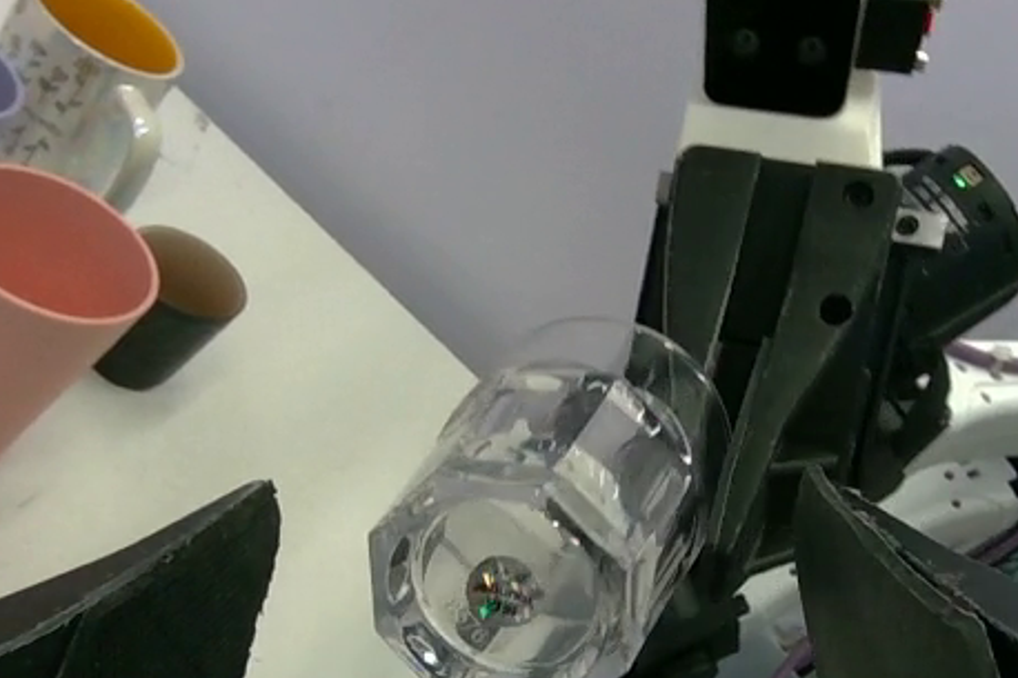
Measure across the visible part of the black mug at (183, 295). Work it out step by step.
Real span ≈ 9.0 cm
Endpoints: (153, 387), (201, 242)
Span in pixels = √((201 − 153)² + (387 − 242)²) = 153 px
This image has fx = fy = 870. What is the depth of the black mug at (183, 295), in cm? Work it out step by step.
Distance = focal length × real span ÷ span in pixels = 870 × 9.0 ÷ 153 = 51.2 cm
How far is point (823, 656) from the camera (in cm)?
13.1
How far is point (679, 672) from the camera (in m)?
0.518
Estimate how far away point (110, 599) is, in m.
0.094
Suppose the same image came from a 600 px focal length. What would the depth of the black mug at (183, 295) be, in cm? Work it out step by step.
Distance = focal length × real span ÷ span in pixels = 600 × 9.0 ÷ 153 = 35.3 cm
